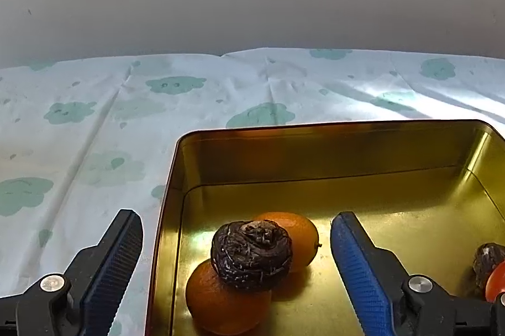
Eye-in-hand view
- the orange @ <219, 308> to the wrinkled dark fruit @ <250, 251> dist (mm): 33
- the wrinkled dark fruit @ <250, 251> real width (mm): 35
- distance from camera to the wrinkled dark fruit @ <250, 251> (mm): 135
- the orange @ <219, 308> depth estimate (mm): 138
